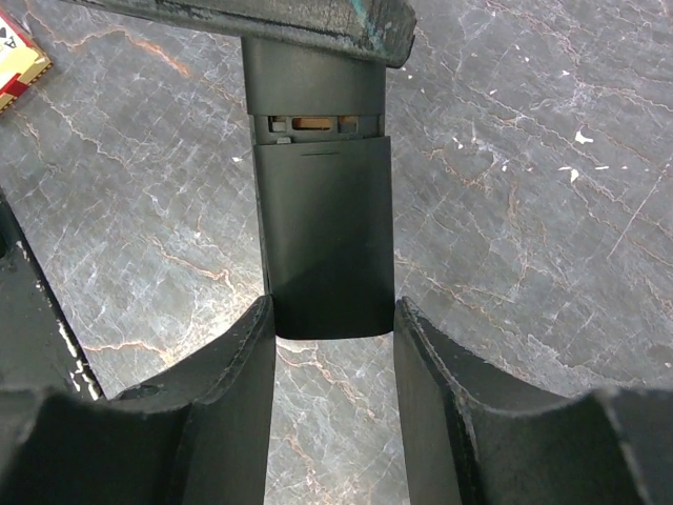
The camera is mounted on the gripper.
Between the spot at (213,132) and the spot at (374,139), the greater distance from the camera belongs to the spot at (213,132).
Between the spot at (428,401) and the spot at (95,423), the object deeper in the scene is the spot at (428,401).
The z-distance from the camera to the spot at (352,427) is 273 millimetres.
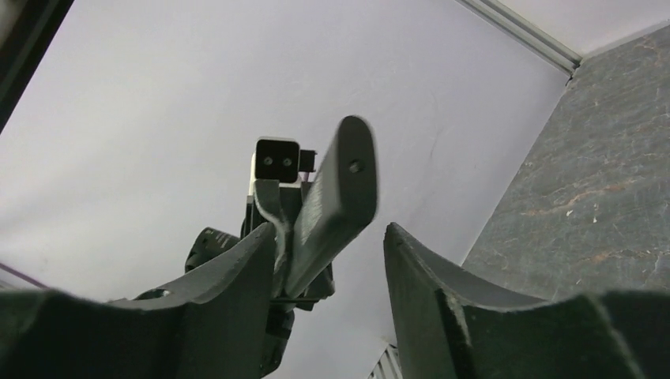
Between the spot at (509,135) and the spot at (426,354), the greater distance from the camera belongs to the spot at (509,135).
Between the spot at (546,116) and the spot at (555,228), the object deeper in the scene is the spot at (546,116).
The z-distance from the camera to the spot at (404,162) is 732 millimetres.
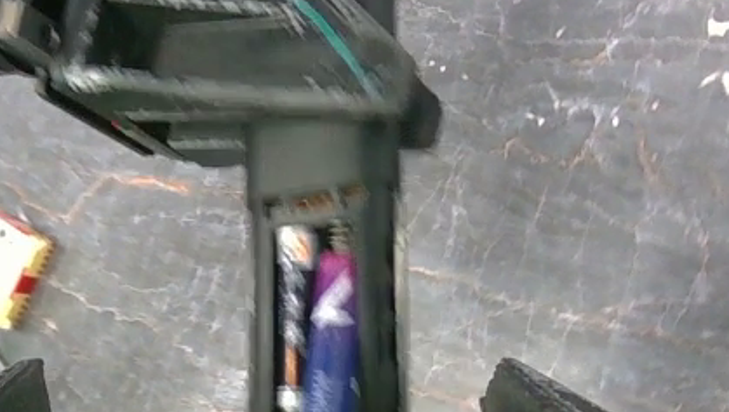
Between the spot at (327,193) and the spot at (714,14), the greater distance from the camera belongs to the spot at (714,14).
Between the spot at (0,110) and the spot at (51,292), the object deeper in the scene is the spot at (0,110).
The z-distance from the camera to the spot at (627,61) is 341 millimetres.
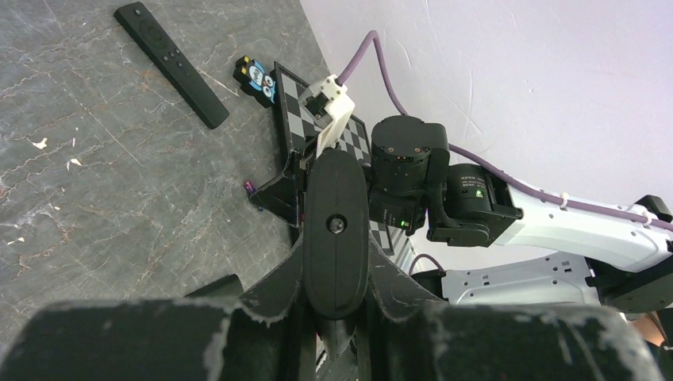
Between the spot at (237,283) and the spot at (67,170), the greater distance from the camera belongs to the spot at (237,283).
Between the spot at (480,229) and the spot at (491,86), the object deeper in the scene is the spot at (491,86).
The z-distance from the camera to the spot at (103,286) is 271 millimetres.
